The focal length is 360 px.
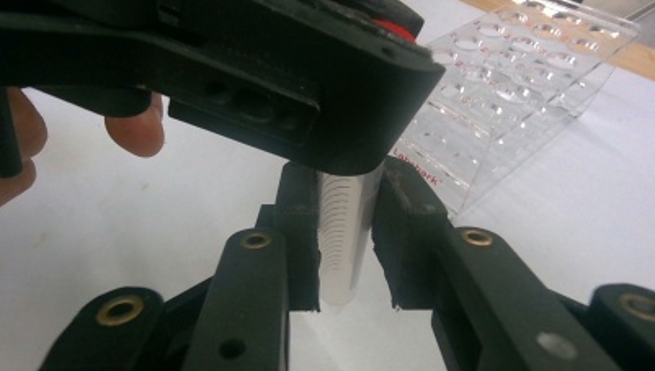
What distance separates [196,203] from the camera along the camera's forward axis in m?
0.23

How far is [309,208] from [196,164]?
0.663ft

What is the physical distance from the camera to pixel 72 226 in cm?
22.3

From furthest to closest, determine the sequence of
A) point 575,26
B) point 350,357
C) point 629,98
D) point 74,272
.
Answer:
point 629,98
point 575,26
point 74,272
point 350,357

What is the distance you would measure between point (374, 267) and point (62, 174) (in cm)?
23.0

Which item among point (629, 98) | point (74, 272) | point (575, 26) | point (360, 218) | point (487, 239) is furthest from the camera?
point (629, 98)

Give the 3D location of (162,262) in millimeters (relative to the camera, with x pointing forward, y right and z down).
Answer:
(208, -98, 46)

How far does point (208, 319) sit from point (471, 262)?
0.05 meters

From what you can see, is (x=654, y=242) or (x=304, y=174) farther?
(x=654, y=242)

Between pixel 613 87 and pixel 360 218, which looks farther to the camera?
pixel 613 87

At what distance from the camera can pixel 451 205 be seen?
0.22 meters

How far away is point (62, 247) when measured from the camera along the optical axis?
21.3 cm

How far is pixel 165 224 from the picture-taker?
0.22 m

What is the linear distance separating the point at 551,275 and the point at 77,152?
33.1cm

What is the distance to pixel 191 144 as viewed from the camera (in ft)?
0.88

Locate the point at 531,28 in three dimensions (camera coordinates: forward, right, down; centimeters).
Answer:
(23.7, 13.5, -10.4)

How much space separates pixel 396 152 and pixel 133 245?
0.577 ft

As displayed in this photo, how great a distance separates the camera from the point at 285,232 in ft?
0.25

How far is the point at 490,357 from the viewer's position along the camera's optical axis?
0.05 m

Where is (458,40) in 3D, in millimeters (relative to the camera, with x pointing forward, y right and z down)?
(230, 84, -93)

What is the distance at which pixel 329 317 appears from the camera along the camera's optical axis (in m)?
0.19

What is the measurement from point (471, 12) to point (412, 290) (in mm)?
409

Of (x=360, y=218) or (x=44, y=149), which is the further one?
(x=44, y=149)
